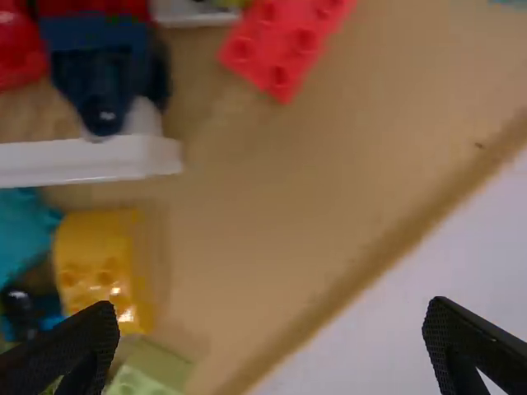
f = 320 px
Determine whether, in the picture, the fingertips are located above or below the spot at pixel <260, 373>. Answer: Above.
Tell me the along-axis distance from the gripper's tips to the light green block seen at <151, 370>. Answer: Around 3.5 cm.
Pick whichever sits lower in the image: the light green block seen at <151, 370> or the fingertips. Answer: The light green block seen at <151, 370>.
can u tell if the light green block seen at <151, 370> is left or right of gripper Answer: Left.
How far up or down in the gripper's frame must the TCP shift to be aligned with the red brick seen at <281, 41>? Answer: 7.3 cm up.
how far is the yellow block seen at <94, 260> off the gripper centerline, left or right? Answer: 7.6 cm left.
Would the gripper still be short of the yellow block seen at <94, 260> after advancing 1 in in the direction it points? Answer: Yes.
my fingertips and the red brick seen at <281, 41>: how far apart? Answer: Around 9.8 cm.
